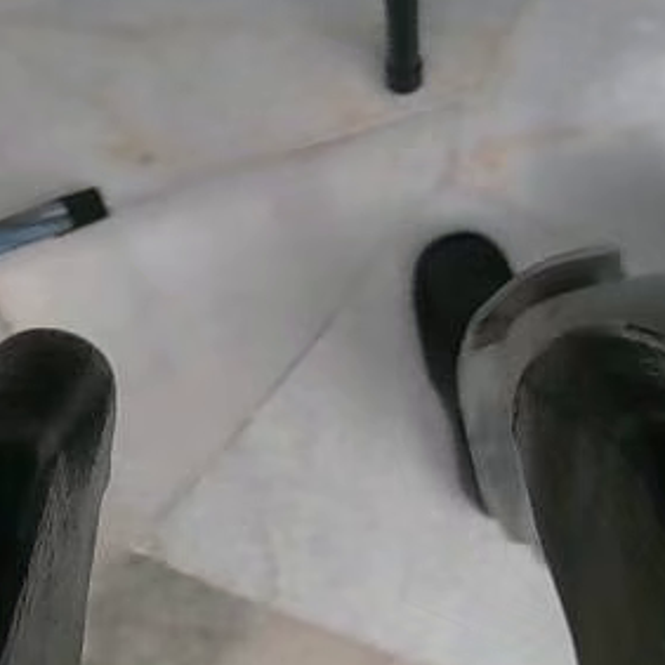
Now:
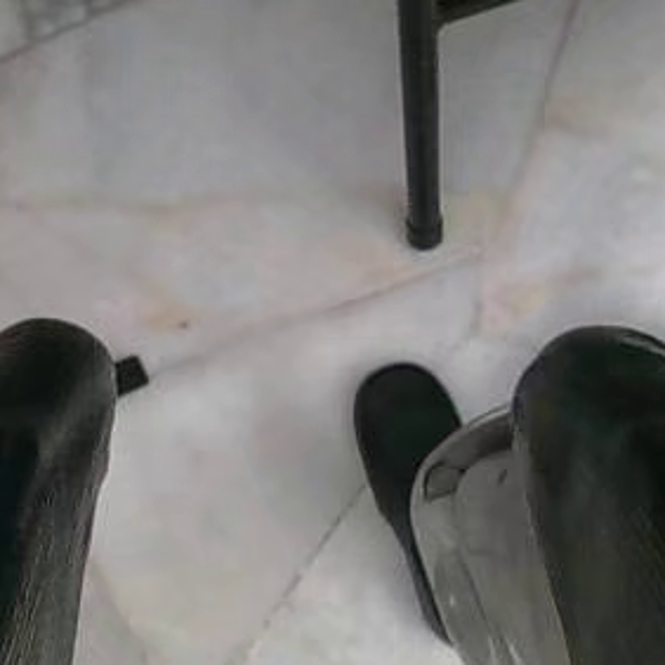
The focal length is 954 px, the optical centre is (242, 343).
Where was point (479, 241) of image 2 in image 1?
[463, 88]
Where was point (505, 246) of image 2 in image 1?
[490, 94]
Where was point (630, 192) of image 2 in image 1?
[631, 43]
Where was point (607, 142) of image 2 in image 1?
out of view
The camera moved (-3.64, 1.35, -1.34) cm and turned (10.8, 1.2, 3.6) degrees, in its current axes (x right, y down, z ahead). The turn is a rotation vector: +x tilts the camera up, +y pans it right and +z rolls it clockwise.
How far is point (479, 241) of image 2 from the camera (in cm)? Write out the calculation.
Match in image 1: (463, 88)
Lens distortion: small
Without the rotation = (463, 88) rotated by (-10.8, -1.2, -3.6) degrees = (425, 262)
Shift in x = 425 - 479 = -54 px
Pixels from centre = 425 - 242 = 183 px
Depth = (focal length * move right - pixels from centre * move ahead) / shift = (954 * (-3.64) - 183 * (-1.34)) / (-54) = (-3472.56 - (-245.22)) / (-54) = -3227.34 / (-54) = 59.8 cm
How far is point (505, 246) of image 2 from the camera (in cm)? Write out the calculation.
Match in image 1: (490, 94)
Lens distortion: small
Without the rotation = (490, 94) rotated by (-10.8, -1.2, -3.6) degrees = (451, 266)
Shift in x = 451 - 505 = -54 px
Pixels from centre = 451 - 242 = 209 px
Depth = (focal length * move right - pixels from centre * move ahead) / shift = (954 * (-3.64) - 209 * (-1.34)) / (-54) = (-3472.56 - (-280.06)) / (-54) = -3192.5 / (-54) = 59.1 cm
